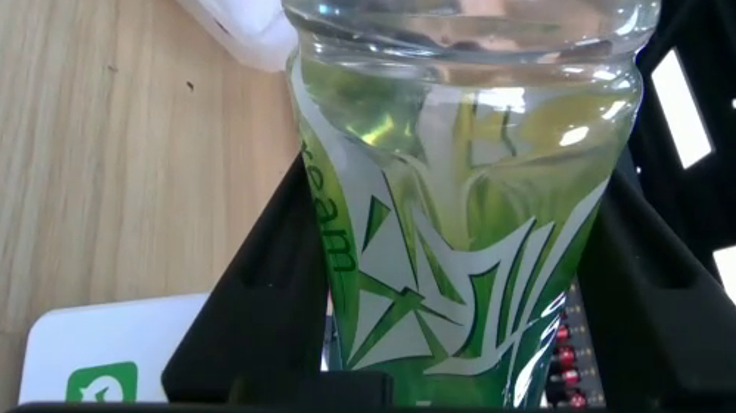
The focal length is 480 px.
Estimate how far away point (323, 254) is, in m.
0.09
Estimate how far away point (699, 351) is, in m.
0.07
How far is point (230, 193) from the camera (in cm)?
29.9
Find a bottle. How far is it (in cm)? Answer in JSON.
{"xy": [478, 118], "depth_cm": 7.4}
